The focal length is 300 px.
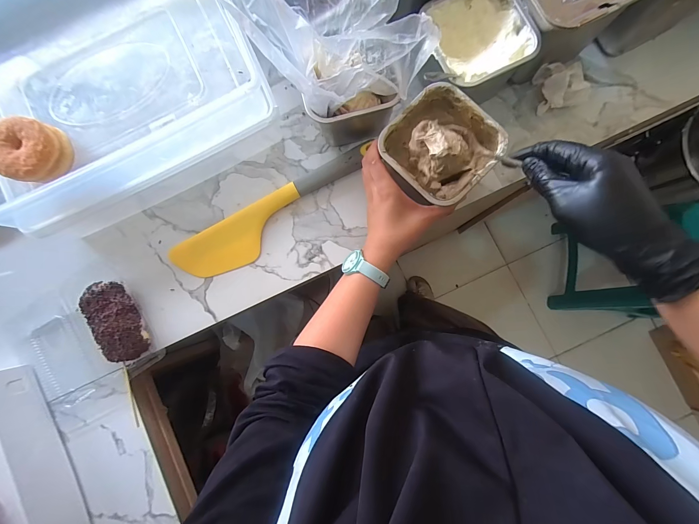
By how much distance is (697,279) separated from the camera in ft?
0.648

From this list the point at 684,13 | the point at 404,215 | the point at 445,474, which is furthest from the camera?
the point at 684,13

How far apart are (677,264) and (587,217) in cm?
6.0

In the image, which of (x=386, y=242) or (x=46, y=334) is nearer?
(x=386, y=242)

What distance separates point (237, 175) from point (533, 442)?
447mm

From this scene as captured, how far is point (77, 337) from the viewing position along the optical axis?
42.4 cm

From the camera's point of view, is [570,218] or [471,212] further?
[471,212]

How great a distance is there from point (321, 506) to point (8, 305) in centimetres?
75.9

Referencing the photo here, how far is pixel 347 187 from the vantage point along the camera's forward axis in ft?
1.414

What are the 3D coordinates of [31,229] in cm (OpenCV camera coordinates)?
(-39.4, -4.0, 36.9)

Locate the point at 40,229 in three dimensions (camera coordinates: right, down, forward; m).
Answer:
(-0.386, -0.041, 0.371)

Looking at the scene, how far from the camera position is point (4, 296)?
55.6 cm

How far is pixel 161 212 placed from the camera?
0.440 metres

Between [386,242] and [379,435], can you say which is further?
[386,242]

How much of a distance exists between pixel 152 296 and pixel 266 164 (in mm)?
250

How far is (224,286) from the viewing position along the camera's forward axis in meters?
0.430

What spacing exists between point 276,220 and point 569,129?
17.30 inches

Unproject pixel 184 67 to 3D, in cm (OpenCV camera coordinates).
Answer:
(-21.1, -25.0, 38.0)

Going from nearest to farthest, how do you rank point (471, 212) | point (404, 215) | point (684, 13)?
point (404, 215) < point (684, 13) < point (471, 212)

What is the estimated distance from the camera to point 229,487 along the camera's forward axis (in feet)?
0.675

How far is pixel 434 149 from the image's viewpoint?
0.953ft

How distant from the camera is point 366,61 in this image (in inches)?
12.29

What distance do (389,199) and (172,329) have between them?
369 mm
